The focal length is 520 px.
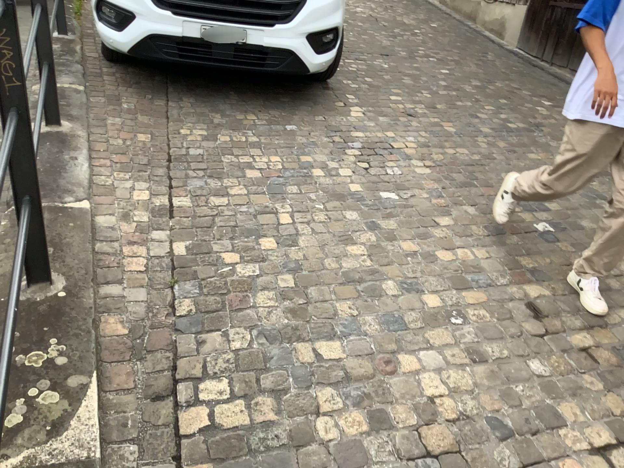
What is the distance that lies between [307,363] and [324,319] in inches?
9.7

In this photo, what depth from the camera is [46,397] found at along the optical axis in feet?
4.90

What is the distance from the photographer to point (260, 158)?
10.5 feet

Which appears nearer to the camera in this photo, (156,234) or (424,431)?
(424,431)

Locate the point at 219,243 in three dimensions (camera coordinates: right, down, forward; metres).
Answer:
(-0.40, 0.04, 2.38)

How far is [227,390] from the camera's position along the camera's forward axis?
1674mm

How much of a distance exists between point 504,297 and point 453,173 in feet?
4.27

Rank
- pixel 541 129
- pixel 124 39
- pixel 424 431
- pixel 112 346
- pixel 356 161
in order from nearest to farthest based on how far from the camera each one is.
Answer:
pixel 424 431 → pixel 112 346 → pixel 356 161 → pixel 124 39 → pixel 541 129

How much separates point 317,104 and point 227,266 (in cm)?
234

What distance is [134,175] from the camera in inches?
110

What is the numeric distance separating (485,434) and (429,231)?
1243 mm

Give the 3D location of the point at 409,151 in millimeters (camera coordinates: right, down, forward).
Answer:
(716, -581, 3609)

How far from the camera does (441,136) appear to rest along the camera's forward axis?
13.0 feet

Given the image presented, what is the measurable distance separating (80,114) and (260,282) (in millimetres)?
1960

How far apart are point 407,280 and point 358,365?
0.60 m

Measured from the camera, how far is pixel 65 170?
2660 mm

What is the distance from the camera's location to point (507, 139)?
4.13 meters

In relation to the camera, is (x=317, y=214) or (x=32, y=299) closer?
(x=32, y=299)

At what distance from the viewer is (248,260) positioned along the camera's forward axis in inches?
90.4

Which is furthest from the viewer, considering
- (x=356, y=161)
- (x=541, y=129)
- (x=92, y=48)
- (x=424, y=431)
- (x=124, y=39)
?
(x=541, y=129)

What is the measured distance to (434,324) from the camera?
6.77 ft

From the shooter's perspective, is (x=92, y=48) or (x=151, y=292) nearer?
(x=151, y=292)

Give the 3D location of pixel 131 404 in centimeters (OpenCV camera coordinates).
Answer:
(-53, 52, 157)
